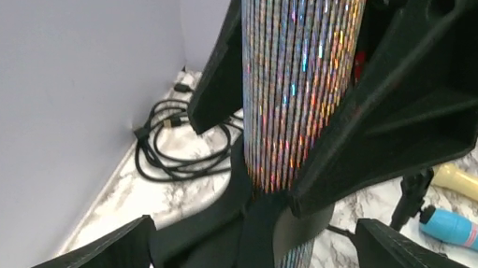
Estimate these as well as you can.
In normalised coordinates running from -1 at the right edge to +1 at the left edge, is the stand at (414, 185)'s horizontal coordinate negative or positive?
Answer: Negative.
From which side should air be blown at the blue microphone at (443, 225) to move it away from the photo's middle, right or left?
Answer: Left.
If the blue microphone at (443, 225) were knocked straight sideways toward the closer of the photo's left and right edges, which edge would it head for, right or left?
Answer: Right.
